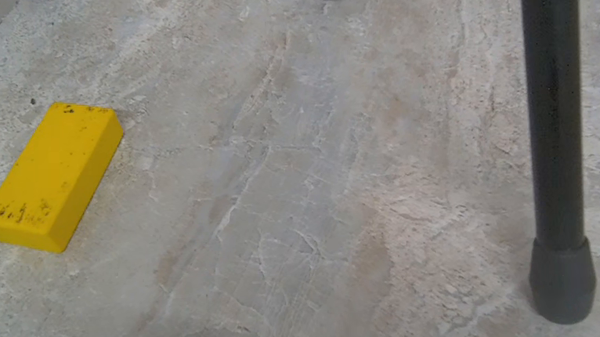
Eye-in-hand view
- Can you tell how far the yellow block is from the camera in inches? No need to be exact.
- 8 inches.
